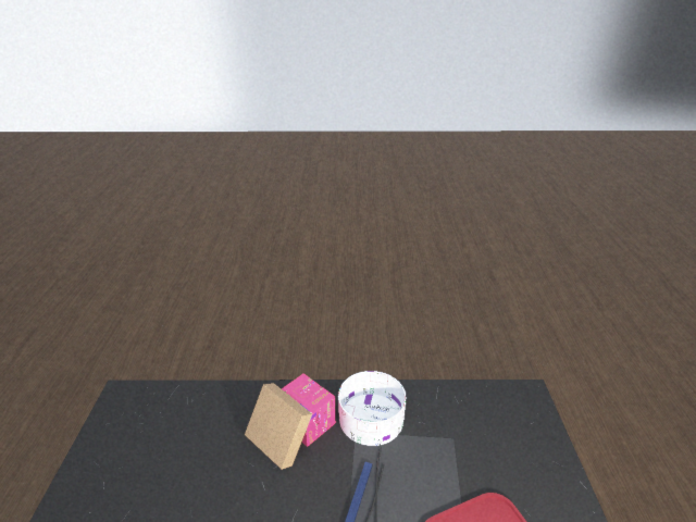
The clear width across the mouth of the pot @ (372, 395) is 14.5 cm.
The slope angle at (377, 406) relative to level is 0 deg.
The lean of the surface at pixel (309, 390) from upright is 90 deg.
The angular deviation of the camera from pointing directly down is 58 deg.
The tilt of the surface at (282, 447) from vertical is 31 deg.
